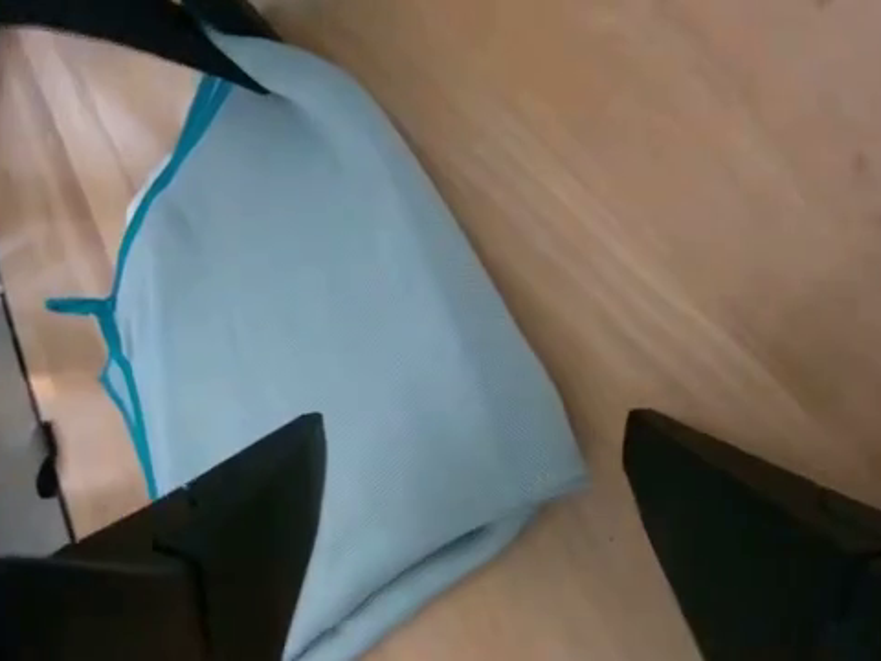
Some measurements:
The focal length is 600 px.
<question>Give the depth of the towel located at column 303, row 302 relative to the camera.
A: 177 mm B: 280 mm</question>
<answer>A</answer>
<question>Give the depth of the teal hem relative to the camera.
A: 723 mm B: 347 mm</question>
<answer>B</answer>
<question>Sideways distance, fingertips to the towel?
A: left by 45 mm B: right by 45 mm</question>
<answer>A</answer>
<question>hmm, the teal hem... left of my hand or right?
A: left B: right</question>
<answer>A</answer>
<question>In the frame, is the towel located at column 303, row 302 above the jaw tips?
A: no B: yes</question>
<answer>B</answer>
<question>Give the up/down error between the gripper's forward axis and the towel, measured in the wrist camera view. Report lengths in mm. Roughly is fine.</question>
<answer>up by 2 mm</answer>
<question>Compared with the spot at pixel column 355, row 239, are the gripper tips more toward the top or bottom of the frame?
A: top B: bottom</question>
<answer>B</answer>
